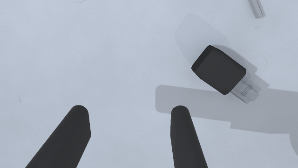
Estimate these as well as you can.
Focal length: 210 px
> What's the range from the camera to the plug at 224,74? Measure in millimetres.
112 mm.
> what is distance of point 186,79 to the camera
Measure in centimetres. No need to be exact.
Approximately 12 cm.
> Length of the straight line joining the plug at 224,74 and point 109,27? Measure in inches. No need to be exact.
The distance is about 3 in.
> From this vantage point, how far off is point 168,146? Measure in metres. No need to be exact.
0.14 m from the camera.
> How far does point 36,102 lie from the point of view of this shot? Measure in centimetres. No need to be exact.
It's roughly 13 cm from the lens.
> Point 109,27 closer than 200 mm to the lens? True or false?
true
